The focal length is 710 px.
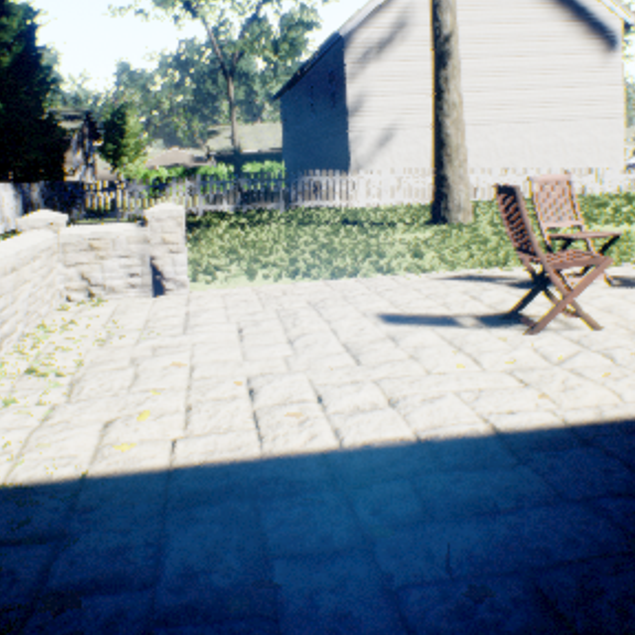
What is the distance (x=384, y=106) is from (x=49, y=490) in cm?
2241

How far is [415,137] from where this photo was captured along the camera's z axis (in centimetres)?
2421

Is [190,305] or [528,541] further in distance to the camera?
[190,305]

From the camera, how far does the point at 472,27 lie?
23.7 meters

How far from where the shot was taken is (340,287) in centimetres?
789

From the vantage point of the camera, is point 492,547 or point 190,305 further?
point 190,305

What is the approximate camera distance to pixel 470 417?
3824 mm

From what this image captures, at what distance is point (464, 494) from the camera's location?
118 inches

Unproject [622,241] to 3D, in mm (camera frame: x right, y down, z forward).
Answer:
(4460, -1160, 10424)

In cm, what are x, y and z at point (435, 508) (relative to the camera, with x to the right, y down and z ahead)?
(45, 72, 290)

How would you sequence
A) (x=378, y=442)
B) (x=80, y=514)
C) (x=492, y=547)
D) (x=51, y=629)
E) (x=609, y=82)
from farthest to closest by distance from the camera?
(x=609, y=82) → (x=378, y=442) → (x=80, y=514) → (x=492, y=547) → (x=51, y=629)

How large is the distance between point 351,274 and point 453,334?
3278mm

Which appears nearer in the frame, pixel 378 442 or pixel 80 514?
pixel 80 514

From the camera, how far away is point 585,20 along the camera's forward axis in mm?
24329

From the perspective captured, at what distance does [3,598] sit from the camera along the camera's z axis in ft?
7.98

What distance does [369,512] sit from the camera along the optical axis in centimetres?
289

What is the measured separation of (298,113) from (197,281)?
27.8 m

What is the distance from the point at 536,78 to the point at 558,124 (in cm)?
185

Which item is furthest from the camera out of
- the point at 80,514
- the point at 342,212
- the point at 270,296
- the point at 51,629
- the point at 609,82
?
the point at 609,82

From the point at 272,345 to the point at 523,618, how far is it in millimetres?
3498

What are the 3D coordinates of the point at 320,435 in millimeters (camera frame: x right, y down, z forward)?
(13, 572, 3683)

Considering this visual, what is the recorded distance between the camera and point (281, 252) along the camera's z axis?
11.4m

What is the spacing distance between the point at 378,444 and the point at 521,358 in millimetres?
1722
